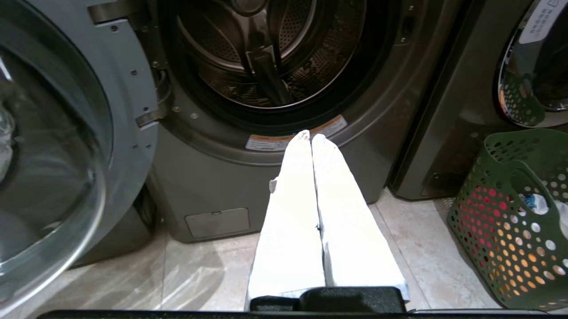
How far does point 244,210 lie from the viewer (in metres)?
0.773

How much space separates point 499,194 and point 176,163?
0.733 metres

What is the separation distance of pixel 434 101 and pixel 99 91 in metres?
0.698

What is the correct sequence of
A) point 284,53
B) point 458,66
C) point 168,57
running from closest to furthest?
point 168,57, point 458,66, point 284,53

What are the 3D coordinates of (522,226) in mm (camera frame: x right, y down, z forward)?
(516, 135, 613)

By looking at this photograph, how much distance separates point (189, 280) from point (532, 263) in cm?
80.3

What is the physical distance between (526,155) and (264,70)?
84.5 centimetres

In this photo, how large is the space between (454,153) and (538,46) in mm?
310

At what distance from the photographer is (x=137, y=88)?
42.3 centimetres

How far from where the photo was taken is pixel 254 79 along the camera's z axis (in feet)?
3.450

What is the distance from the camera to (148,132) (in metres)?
0.469

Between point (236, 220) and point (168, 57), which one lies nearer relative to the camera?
point (168, 57)

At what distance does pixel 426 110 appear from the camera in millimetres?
735

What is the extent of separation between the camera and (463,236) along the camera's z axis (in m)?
0.818

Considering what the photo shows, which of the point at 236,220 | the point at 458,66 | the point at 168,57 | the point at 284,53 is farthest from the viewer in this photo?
the point at 284,53

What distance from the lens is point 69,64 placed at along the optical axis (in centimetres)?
35.5

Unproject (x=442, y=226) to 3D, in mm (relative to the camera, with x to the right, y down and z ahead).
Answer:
(499, 198, 896)

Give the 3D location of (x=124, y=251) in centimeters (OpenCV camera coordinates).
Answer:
(-43.6, 24.4, 80.0)

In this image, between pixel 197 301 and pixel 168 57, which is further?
pixel 197 301

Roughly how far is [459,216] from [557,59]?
44.2 centimetres

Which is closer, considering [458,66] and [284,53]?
[458,66]

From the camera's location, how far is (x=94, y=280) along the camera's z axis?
2.532 ft

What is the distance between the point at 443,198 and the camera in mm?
969
